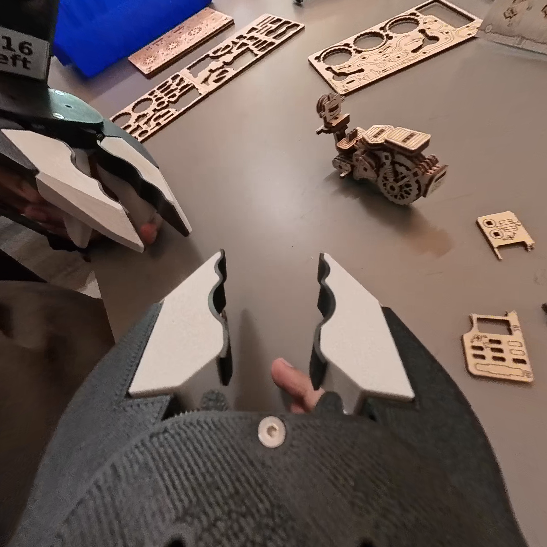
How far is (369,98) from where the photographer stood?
9.21 inches

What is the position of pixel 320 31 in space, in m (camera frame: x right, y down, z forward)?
(0.063, -0.319, 0.303)

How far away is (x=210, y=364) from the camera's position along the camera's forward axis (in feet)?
0.224

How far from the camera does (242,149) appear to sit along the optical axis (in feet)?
0.795

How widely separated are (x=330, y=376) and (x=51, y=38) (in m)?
0.267

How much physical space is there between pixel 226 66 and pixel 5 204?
305mm

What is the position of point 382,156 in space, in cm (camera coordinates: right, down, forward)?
(7.5, -8.1, 15.8)

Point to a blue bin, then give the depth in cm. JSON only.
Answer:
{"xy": [118, 29], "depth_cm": 37.2}

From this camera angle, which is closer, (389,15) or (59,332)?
(59,332)

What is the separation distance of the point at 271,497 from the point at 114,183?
22.4 cm

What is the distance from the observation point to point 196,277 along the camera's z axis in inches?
4.19

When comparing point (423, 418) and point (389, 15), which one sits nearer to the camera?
point (423, 418)

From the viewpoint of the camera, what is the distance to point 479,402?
12.2 cm

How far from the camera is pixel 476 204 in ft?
0.544

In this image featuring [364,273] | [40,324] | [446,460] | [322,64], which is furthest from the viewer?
[322,64]

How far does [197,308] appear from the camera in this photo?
0.088 meters

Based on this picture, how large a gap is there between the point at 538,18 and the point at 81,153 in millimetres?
396

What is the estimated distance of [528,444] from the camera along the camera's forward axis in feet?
0.368
